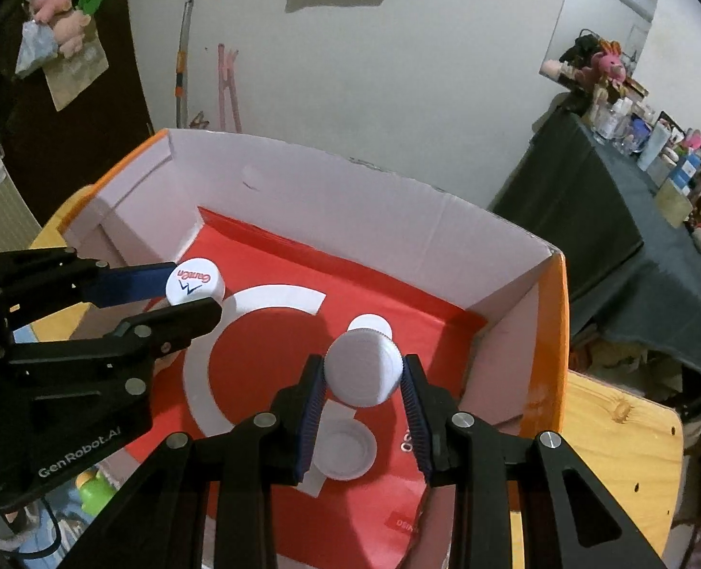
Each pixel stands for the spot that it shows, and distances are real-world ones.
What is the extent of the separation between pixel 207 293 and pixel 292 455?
9.1 centimetres

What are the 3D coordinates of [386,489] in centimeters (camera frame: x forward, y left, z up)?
(14.9, -2.1, -12.6)

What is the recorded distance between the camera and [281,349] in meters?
0.20

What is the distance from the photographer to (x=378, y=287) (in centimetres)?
22.0

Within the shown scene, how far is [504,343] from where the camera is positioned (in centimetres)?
16.3

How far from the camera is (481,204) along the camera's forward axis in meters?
1.06

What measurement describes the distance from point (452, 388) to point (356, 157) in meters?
1.05

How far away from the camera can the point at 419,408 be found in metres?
0.08

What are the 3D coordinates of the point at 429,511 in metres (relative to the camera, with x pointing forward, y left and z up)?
(0.136, -0.047, -0.138)

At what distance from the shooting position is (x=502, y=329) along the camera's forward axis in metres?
0.18

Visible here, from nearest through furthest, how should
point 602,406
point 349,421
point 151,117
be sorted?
point 349,421 → point 602,406 → point 151,117

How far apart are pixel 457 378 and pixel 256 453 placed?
168mm

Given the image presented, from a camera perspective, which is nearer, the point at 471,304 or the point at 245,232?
the point at 471,304

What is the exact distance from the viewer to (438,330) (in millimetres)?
214

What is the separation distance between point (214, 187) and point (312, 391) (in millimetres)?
182

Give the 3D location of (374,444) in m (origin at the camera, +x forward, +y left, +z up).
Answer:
(0.158, -0.013, -0.095)

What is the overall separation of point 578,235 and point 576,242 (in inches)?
0.65

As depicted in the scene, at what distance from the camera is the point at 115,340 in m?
0.08

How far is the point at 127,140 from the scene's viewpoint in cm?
110.2

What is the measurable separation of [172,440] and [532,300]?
17.6 cm

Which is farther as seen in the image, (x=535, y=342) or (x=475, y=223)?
(x=475, y=223)

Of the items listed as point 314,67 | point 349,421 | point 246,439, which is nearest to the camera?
point 246,439

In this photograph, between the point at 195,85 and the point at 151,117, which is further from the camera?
the point at 151,117
